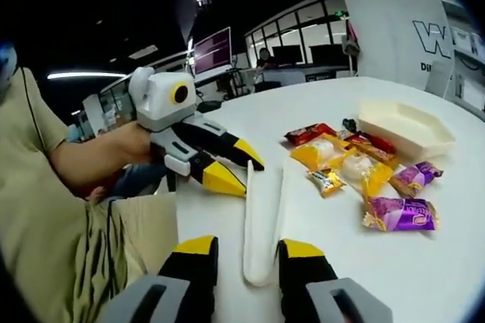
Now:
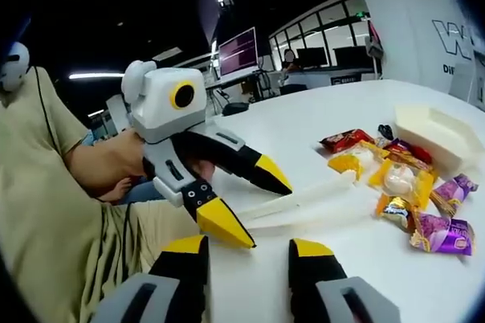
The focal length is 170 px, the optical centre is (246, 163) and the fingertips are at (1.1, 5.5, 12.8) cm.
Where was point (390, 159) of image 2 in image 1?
[351, 149]
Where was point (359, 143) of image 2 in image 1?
[321, 136]
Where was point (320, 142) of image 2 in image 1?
[285, 136]
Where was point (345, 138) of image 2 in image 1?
[308, 132]
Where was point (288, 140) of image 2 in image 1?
[257, 134]
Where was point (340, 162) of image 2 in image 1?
[300, 153]
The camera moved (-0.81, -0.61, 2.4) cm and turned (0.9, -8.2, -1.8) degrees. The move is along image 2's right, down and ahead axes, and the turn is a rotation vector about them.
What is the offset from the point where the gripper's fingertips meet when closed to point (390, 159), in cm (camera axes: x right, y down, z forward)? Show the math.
Same point in image 1: (351, 149)
Lens distortion: too large to triangulate
Depth ≈ 15.0 cm
Right of the camera ≈ 17.5 cm
Down from the camera ≈ -0.5 cm
From the fingertips = (right, down, depth) − fingertips = (17.5, -0.5, 15.0) − (1.1, 5.5, 12.8) = (16.4, -6.0, 2.2) cm
Between the fingers? no
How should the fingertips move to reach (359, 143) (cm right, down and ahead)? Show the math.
Same point in image 1: (321, 136)
Lens distortion: too large to triangulate
Depth ≈ 19.8 cm
Right of the camera ≈ 15.8 cm
Down from the camera ≈ -2.9 cm
From the fingertips = (right, down, depth) − fingertips = (15.8, -2.9, 19.8) − (1.1, 5.5, 12.8) = (14.7, -8.4, 7.0) cm
Between the fingers? no
